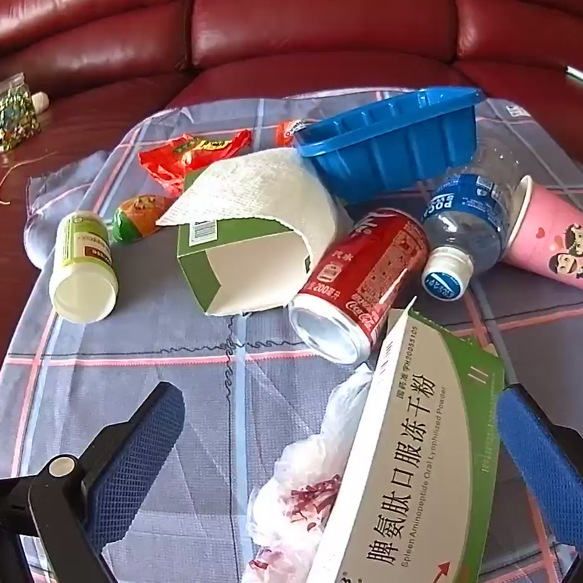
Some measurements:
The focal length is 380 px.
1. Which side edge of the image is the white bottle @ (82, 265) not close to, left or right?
right
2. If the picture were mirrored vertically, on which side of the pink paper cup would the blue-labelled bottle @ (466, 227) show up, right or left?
left
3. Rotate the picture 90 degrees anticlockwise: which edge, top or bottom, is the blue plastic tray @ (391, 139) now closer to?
top
